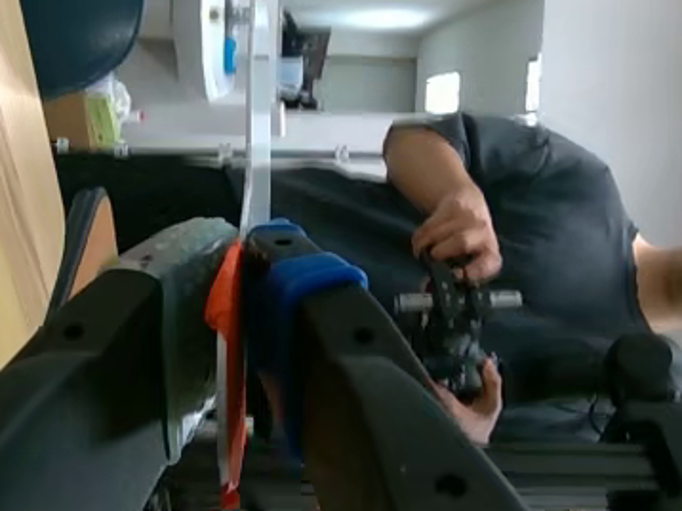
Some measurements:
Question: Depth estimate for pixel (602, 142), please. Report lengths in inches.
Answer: Pixel (602, 142) lies at roughly 102.0 inches from the camera.

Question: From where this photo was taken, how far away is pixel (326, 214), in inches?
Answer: The z-distance from the camera to pixel (326, 214) is 38.4 inches.

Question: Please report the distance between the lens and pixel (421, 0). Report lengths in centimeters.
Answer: Along the camera's viewing axis, pixel (421, 0) is 281.7 centimeters out.

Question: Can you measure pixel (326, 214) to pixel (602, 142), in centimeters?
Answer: A string stretched from pixel (326, 214) to pixel (602, 142) would measure 189.0 centimeters.

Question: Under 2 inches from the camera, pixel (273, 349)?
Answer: no

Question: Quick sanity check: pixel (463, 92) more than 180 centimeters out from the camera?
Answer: yes

